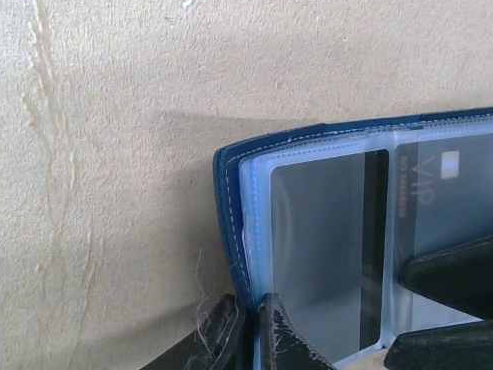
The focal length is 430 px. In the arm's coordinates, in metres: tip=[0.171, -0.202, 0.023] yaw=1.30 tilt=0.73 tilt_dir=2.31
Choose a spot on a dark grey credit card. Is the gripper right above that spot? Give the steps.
Dark grey credit card: pixel (453, 196)
Where the gripper would land: (237, 288)
Gap right in the picture ≈ 0.091 m
Gap up in the picture ≈ 0.031 m
Picture right, in the arm's axes = (cos(yaw), sin(yaw)) = (cos(1.30), sin(1.30)) = (0.267, 0.964)
Picture up, in the arm's axes = (-sin(yaw), cos(yaw)) = (-0.964, 0.267)
Move = gap right · picture right + gap up · picture up = 0.091 · (0.267, 0.964) + 0.031 · (-0.964, 0.267) = (-0.006, 0.096) m
Target = tip + move = (0.171, -0.202) + (-0.006, 0.096) = (0.165, -0.106) m
Length of the move = √((-0.006)² + 0.096²) = 0.096 m
Lined up (within 0.02 m)? 0.096 ≥ 0.02, so no
